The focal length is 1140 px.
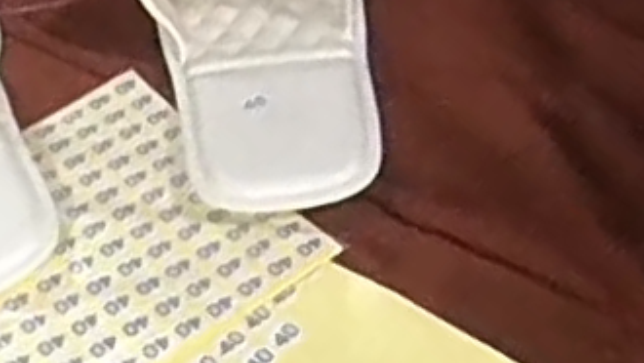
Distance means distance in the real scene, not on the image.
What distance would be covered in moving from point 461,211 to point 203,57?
148 millimetres

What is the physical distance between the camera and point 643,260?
1.360 feet

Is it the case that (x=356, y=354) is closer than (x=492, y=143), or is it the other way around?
(x=356, y=354)

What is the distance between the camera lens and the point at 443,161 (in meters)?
0.46

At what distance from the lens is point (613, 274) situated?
0.41m

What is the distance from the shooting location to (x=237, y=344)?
407 mm

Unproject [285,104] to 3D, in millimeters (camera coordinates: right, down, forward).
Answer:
(-15, -33, 487)

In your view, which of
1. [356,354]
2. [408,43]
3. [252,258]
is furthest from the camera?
[408,43]

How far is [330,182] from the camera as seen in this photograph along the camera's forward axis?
45.1cm

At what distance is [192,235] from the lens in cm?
44.9

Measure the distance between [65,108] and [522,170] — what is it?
0.21 m

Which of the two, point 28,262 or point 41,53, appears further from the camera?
point 41,53

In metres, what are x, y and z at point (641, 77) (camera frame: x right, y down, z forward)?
(0.137, -0.045, 0.488)

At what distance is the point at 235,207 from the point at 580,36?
0.580 ft

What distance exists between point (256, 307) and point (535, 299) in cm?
10.1

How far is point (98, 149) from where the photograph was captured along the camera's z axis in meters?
0.49

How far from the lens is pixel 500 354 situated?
0.39 m

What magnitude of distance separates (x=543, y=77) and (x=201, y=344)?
0.19 meters

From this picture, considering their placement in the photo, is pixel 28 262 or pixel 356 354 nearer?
pixel 356 354

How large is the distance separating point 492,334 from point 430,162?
9.3 centimetres

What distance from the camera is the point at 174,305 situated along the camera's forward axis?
42.3cm

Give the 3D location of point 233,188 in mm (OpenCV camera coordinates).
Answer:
(-35, 3, 449)

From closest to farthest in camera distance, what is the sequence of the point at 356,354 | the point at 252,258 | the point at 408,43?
the point at 356,354 → the point at 252,258 → the point at 408,43
